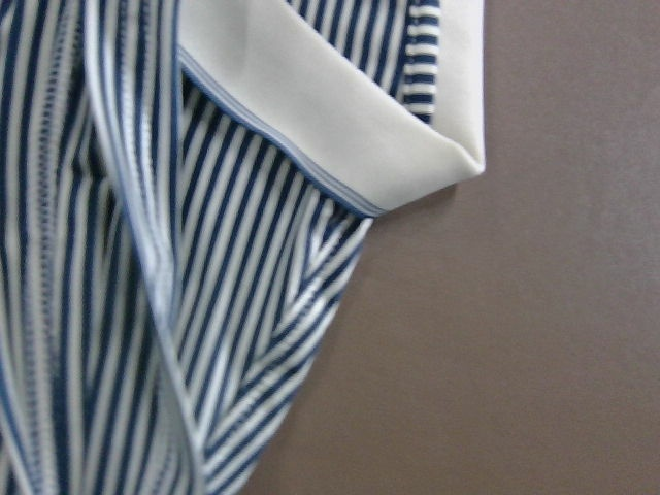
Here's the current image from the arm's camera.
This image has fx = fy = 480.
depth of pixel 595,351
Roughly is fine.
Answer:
18 centimeters.
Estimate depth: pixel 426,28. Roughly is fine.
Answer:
16 centimeters.
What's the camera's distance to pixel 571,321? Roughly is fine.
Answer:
18 centimeters.
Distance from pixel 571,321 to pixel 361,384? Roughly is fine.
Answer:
8 centimeters.
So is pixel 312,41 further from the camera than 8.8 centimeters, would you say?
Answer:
Yes.
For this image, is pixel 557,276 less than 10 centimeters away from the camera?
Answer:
No.
